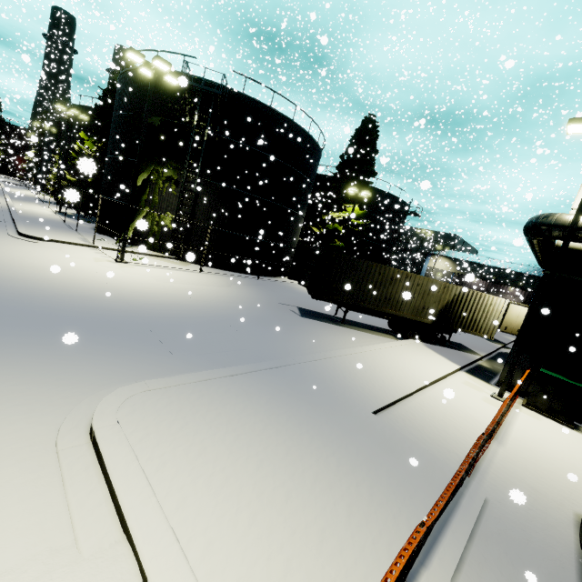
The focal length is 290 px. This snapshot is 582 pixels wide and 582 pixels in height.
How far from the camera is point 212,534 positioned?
3338mm

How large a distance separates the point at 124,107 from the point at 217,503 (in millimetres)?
26384

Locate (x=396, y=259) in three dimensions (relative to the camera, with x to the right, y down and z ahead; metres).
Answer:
(28.51, -8.52, 79.00)

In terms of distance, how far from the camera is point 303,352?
10.5 metres

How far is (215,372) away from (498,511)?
6.03 m

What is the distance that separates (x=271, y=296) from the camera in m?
18.3

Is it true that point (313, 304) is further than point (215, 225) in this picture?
No

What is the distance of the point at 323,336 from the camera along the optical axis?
1296cm

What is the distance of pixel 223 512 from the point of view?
3.62m

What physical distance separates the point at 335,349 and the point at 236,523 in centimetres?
854

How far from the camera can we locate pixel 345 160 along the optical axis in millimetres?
30375

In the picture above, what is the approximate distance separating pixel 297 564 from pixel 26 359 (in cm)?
626

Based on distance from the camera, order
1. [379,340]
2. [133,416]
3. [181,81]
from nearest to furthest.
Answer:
[181,81], [133,416], [379,340]

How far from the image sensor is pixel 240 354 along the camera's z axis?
29.1ft

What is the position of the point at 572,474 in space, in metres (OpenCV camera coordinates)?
(6.37, 4.14, 6.58)

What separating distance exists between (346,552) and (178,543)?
2.00m

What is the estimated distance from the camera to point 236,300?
49.5 feet

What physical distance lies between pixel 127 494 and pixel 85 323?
6.18 meters

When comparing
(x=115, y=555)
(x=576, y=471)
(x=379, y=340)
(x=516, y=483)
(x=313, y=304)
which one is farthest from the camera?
(x=313, y=304)

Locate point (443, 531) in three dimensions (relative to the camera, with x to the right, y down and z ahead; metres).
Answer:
(2.22, 3.50, 4.24)

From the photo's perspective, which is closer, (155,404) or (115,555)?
(115,555)

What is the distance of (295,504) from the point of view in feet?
13.2

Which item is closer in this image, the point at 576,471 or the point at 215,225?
the point at 576,471
